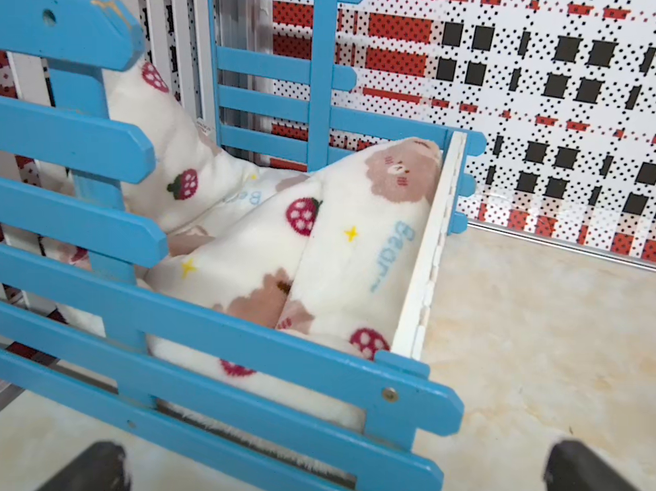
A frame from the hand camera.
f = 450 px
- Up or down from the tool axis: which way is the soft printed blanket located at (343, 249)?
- down
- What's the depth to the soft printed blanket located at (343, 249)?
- 29.8 cm
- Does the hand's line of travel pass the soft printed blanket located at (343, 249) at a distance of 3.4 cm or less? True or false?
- false
